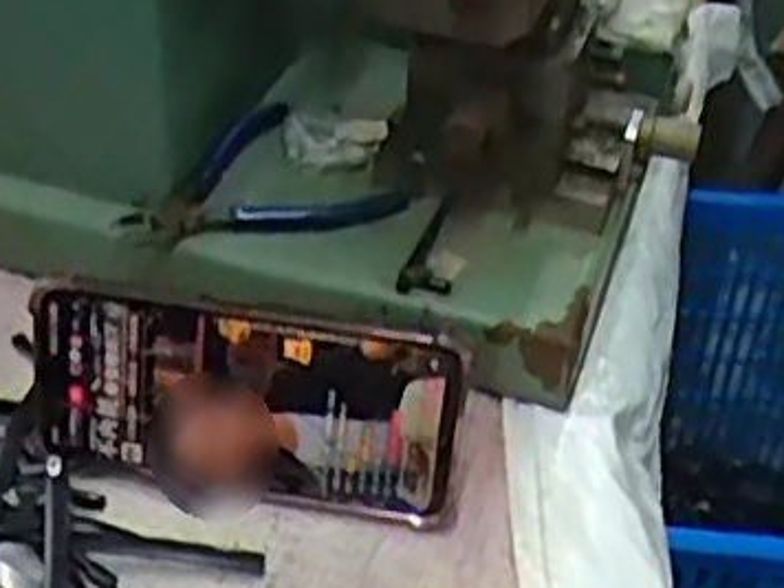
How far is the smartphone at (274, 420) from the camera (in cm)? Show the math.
Opposite edges: (33, 382), (456, 441)
Physical size across the view ≈ 16.2 cm
Size in the image = √((456 − 33)² + (441 − 382)²) = 427 px
Focal length ≈ 1260 px
Depth = focal length × physical size ÷ size in the image = 1260 × 16.2 ÷ 427 = 47.8 cm
